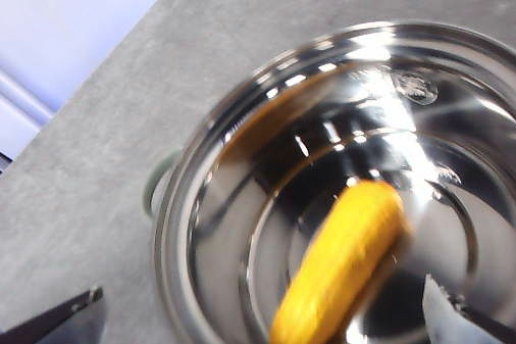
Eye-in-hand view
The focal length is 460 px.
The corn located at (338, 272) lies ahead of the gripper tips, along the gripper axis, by 0.130 m.
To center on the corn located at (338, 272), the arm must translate right.
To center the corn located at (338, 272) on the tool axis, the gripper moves 0.042 m to the right and 0.063 m down.
